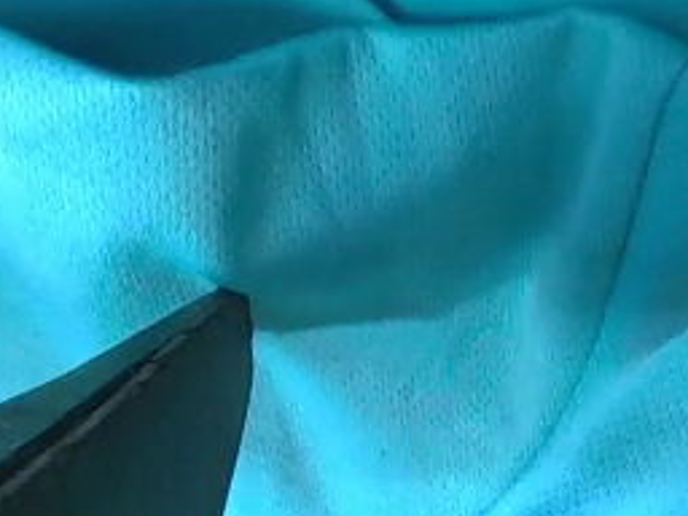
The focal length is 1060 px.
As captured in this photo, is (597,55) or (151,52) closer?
(597,55)

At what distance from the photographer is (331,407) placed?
16.7 centimetres

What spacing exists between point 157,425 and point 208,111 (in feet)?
0.138

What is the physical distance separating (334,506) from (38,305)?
0.185ft

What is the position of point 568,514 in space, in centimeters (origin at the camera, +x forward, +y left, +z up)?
(16.3, -3.5, -4.0)

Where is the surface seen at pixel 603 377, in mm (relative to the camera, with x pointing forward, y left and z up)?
(149, -37, -17)

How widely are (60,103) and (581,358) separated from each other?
7.9cm

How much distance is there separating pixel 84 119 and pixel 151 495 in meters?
0.053

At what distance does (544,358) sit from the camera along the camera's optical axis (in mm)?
151

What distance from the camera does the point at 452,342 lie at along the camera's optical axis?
0.514 ft

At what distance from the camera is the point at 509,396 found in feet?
0.514

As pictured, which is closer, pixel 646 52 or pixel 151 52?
pixel 646 52

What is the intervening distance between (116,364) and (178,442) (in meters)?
0.013

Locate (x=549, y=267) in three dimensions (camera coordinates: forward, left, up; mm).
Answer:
(145, -29, -1)

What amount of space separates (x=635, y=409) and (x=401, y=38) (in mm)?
63

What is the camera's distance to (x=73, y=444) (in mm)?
98

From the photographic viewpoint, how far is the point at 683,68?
0.124m

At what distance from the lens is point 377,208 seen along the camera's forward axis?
145 mm

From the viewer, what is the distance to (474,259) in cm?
14.9

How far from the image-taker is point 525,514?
166mm
